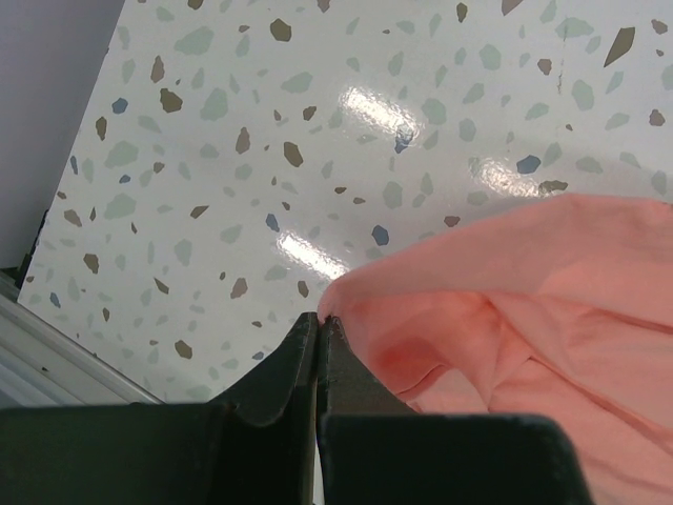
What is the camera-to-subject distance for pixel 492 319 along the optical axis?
0.271 meters

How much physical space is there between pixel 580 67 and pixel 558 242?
0.121 m

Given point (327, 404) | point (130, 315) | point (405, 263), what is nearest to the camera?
point (327, 404)

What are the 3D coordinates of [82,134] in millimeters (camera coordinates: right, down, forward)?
(-227, -106, 354)

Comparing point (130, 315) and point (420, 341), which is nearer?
point (420, 341)

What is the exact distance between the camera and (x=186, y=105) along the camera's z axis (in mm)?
330

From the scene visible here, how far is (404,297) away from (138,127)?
0.265 metres

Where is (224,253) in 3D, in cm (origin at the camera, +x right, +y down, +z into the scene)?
(-9.9, -0.2, 34.1)

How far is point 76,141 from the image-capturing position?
0.356 metres

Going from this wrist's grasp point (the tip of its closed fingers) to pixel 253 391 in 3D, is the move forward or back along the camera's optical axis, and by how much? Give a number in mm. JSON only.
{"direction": "back", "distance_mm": 68}

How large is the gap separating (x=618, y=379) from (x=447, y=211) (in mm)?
159

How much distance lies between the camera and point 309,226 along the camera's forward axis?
32.3 cm

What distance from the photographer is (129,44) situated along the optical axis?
0.334 metres

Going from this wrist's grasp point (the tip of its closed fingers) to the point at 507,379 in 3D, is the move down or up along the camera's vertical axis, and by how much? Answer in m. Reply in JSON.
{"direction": "down", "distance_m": 0.061}

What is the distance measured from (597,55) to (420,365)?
23.4 cm

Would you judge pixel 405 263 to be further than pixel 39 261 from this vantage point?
No

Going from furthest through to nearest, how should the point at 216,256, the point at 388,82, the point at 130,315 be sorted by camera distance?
the point at 130,315 → the point at 216,256 → the point at 388,82

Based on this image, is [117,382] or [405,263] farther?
[117,382]

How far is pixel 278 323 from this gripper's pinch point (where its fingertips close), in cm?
19.8

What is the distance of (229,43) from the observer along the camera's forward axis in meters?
0.316

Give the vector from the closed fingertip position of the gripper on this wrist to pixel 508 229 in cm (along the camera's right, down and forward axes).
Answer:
(10.5, -4.0, 9.0)

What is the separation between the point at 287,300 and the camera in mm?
334

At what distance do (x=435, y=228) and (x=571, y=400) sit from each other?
15.1cm

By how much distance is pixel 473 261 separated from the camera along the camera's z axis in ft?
0.806

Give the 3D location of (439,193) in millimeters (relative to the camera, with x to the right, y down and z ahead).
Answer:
(70, -46, 299)

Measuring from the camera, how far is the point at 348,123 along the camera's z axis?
306 millimetres

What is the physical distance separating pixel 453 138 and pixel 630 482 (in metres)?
0.268
